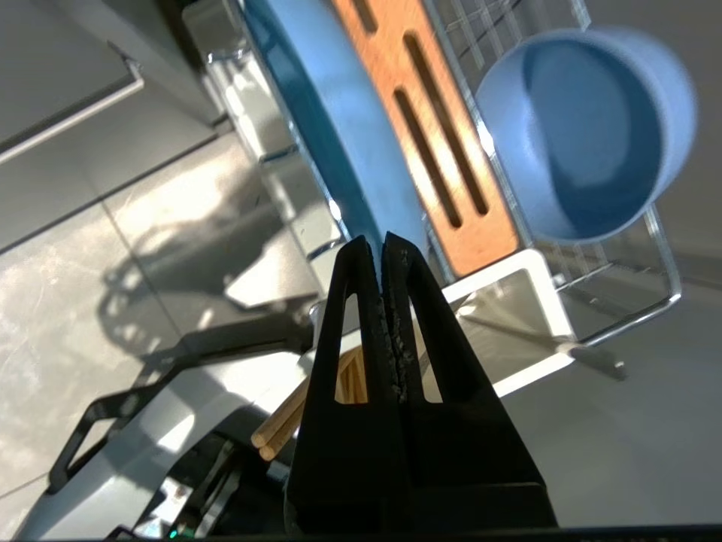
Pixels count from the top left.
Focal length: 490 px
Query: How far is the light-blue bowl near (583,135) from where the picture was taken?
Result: 0.294 meters
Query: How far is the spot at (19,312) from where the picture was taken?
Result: 0.875 meters
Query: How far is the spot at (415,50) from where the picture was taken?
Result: 0.268 meters
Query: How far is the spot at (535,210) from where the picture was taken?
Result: 0.313 meters
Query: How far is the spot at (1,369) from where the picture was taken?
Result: 0.896 meters
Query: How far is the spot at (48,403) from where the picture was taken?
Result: 0.916 meters
